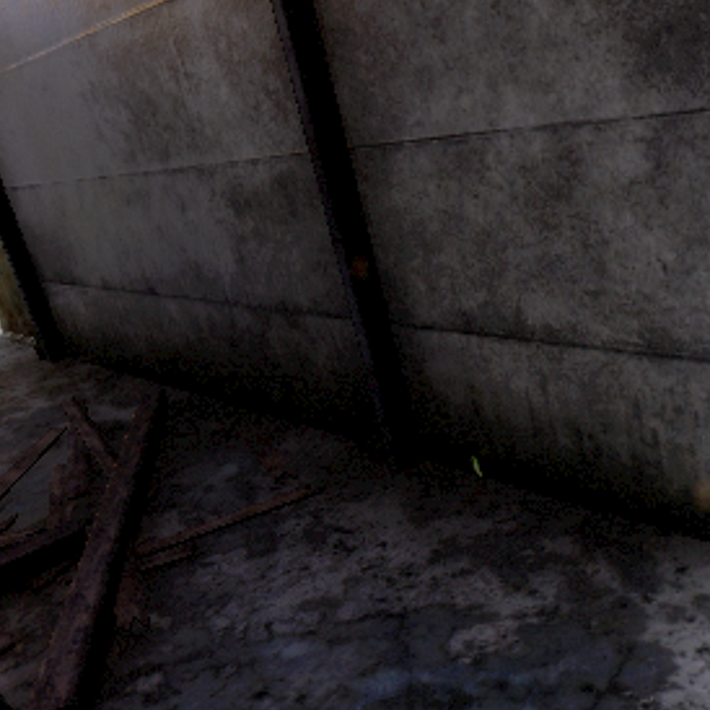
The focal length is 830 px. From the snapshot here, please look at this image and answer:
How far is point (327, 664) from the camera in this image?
4.64 metres

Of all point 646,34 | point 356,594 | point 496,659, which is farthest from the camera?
point 356,594

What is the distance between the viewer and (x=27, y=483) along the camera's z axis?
28.2 feet

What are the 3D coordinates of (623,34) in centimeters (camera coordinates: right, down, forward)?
(135, -159, 395)

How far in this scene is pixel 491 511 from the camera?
5.70 metres

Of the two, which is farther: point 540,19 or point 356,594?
point 356,594

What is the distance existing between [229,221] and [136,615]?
12.0ft

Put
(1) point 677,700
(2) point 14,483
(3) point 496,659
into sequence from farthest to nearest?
(2) point 14,483 > (3) point 496,659 > (1) point 677,700

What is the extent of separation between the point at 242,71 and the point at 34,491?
4316 mm

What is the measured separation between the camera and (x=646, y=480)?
4.87 meters

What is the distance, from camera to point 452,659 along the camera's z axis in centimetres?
436

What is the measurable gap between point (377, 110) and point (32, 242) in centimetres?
817

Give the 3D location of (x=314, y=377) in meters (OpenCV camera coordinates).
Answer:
(-0.29, 0.20, 7.67)

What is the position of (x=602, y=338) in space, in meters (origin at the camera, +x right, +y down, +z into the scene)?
(1.49, -0.10, 4.75)

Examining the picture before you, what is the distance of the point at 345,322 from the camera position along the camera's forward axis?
6929 millimetres

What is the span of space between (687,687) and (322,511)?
10.7 ft

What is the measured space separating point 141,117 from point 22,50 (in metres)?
2.60

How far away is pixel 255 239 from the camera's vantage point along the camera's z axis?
24.9 feet

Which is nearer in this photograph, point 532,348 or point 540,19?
point 540,19

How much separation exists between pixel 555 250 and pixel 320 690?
2778mm

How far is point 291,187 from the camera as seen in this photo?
683 centimetres

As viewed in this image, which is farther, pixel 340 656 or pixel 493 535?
pixel 493 535

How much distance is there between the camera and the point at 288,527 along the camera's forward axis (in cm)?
629
